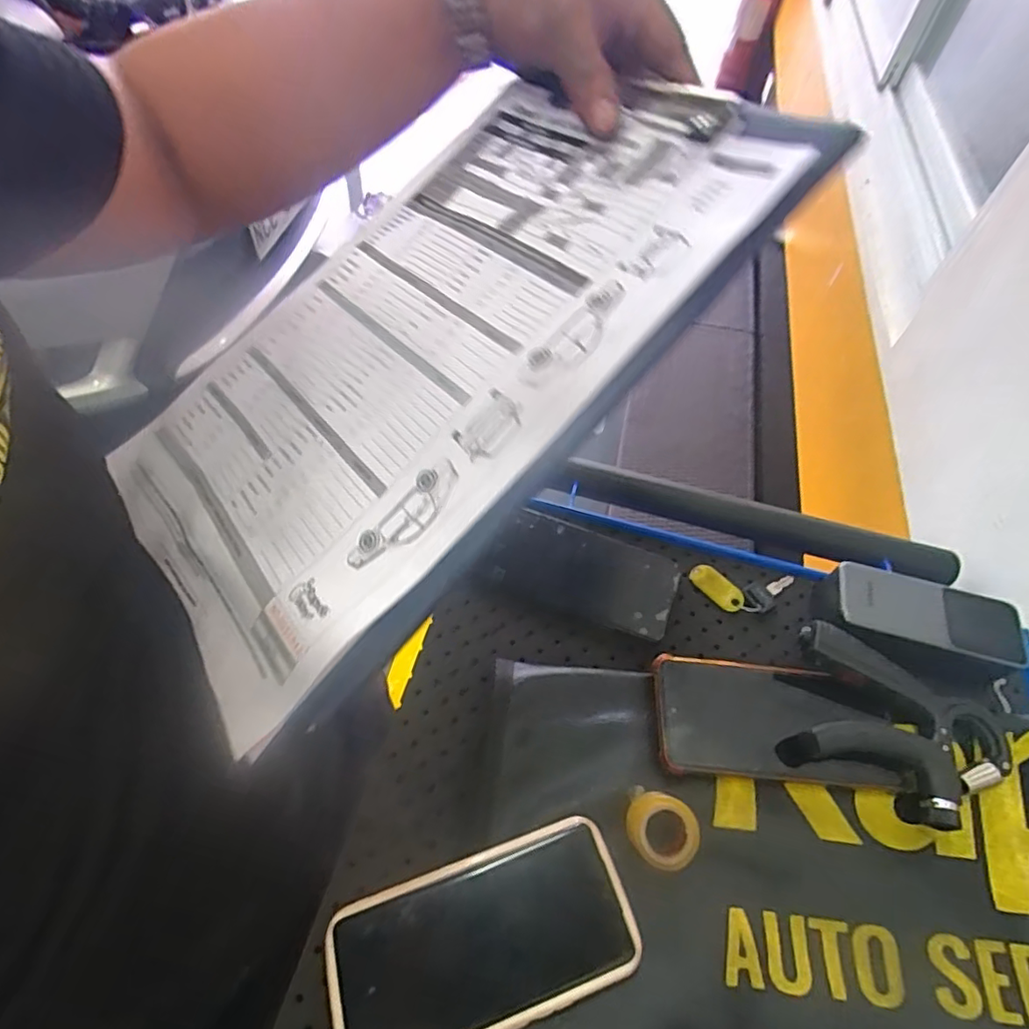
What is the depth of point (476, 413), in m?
0.295
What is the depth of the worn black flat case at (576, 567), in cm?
48.0
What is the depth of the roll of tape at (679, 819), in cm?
35.8
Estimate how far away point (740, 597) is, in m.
0.475
